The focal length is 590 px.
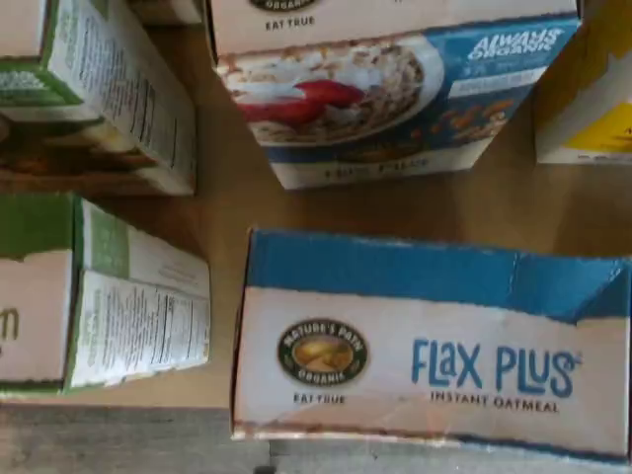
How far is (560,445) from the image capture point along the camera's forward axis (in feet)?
0.601

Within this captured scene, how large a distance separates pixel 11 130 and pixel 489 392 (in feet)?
0.749

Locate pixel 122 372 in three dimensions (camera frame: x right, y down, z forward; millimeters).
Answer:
(-79, 49, 234)

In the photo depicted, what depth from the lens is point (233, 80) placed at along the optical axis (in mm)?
207

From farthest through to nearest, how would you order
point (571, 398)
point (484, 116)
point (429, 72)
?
point (484, 116) → point (429, 72) → point (571, 398)

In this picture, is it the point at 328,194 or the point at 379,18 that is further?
the point at 328,194

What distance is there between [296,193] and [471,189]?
0.380 feet

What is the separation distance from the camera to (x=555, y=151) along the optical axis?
36.6 centimetres

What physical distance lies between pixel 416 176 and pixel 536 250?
0.091 meters

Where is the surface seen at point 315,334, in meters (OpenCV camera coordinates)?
(-0.003, 0.028, 0.192)

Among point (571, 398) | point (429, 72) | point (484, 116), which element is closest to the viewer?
point (571, 398)

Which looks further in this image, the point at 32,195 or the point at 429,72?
the point at 429,72

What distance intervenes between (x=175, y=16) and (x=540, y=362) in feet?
1.108

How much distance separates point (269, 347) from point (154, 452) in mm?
320

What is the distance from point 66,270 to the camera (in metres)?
0.194

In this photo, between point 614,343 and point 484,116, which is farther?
point 484,116

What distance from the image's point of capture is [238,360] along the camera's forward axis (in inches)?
7.47

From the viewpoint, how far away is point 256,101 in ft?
0.751

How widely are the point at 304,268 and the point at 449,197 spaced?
0.223 m

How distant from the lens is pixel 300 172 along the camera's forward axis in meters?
0.347

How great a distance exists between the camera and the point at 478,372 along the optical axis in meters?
0.191

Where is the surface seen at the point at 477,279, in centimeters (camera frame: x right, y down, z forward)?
(5.0, 1.0, 19.3)

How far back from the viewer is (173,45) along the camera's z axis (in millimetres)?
415
